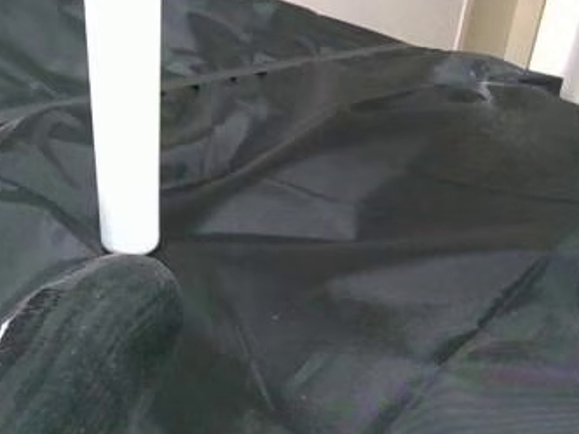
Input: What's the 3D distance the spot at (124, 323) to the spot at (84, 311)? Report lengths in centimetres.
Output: 0.5 cm
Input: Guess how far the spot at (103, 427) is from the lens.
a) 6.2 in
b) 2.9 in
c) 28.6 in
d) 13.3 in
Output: b
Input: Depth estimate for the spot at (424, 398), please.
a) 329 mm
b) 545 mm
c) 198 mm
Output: c
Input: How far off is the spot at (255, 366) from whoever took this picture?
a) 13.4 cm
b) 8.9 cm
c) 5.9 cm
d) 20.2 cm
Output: d
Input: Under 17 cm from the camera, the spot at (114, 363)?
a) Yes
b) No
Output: a
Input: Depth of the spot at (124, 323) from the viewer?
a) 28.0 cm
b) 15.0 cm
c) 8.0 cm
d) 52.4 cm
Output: c
